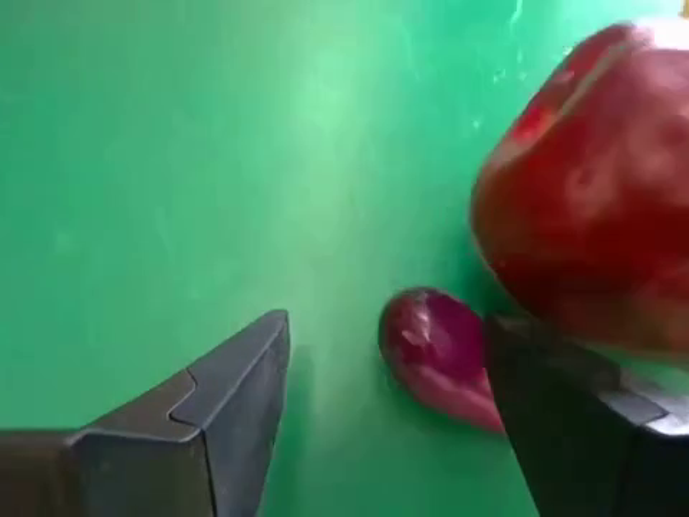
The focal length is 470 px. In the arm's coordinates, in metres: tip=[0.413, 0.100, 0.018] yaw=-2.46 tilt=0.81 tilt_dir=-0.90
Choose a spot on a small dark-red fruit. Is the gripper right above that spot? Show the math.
Small dark-red fruit: at (435, 356)
Where the gripper would land: (396, 356)
Error right in the picture ≈ 0.010 m
Error up in the picture ≈ 0.000 m
Picture right, in the arm's axes = (cos(yaw), sin(yaw)) = (cos(-2.46), sin(-2.46)) = (-0.777, -0.630)
Picture up, in the arm's axes = (-sin(yaw), cos(yaw)) = (0.630, -0.777)
Move = error right * picture right + error up * picture up = 0.010 * (-0.777, -0.630) + 0.000 * (0.630, -0.777) = (-0.008, -0.006) m
Target = tip + move = (0.413, 0.100) + (-0.008, -0.006) = (0.405, 0.094) m
Distance to move = sqrt((-0.008)^2 + (-0.006)^2) = 0.010 m
Lined up (within 0.02 m)? 0.010 < 0.02, so yes
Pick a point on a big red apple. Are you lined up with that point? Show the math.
Big red apple: at (656, 201)
Where the gripper would land: (396, 356)
Error right in the picture ≈ 0.041 m
Error up in the picture ≈ 0.013 m
Picture right, in the arm's axes = (cos(yaw), sin(yaw)) = (cos(-2.46), sin(-2.46)) = (-0.777, -0.630)
Picture up, in the arm's axes = (-sin(yaw), cos(yaw)) = (0.630, -0.777)
Move = error right * picture right + error up * picture up = 0.041 * (-0.777, -0.630) + 0.013 * (0.630, -0.777) = (-0.024, -0.036) m
Target = tip + move = (0.413, 0.100) + (-0.024, -0.036) = (0.389, 0.064) m
Distance to move = sqrt((-0.024)^2 + (-0.036)^2) = 0.043 m
Lined up (within 0.02 m)? 0.043 >= 0.02, so no
